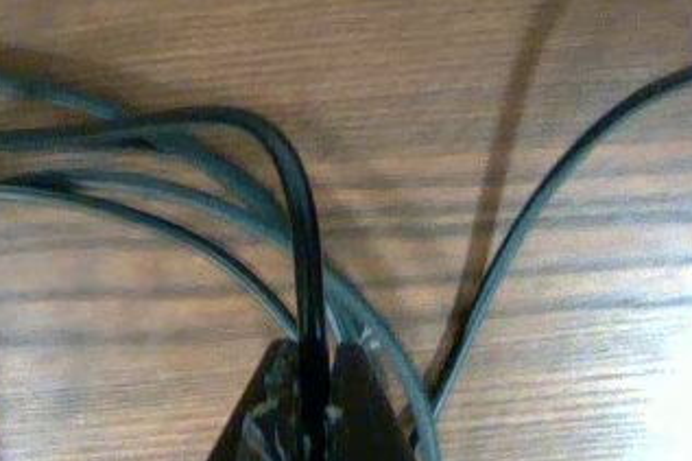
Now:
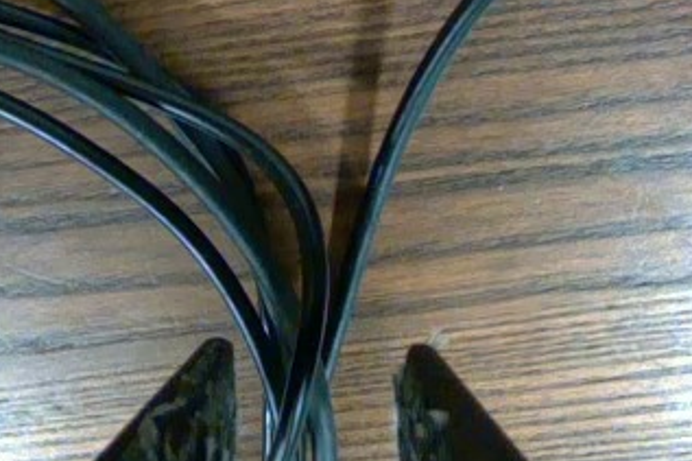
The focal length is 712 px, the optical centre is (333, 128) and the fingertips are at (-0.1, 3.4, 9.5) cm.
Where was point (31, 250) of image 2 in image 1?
[166, 315]
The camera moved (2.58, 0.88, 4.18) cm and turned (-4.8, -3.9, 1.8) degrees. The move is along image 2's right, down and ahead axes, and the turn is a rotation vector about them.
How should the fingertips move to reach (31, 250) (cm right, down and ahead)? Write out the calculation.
Match in image 1: (166, 315)
Lens distortion: small
Without the rotation = (166, 315) rotated by (4.8, 3.9, -1.8) degrees = (224, 255)
Disparity in x = 224 - 31 = 193 px
Pixels from centre = 224 - 333 = -109 px
Depth = (focal length × move right - pixels from centre × move ahead) / disparity = (712 × 2.58 - (-109) × 4.18) / 193 = (1836.96 - (-455.62)) / 193 = 2292.58 / 193 = 11.9 cm
Right of the camera = (x - centre x) × depth / focal length = (31 - 333) × 11.9 / 712 = -5.0 cm
Down from the camera = (y - centre y) × depth / focal length = (250 - 128) × 11.9 / 712 = 2.0 cm
Offset = (right, down, depth) - fingertips = (-5.0, 2.0, 11.9) - (-0.1, 3.4, 9.5) = (-4.9, -1.4, 2.4) cm
Would the fingertips close on that exact spot? no
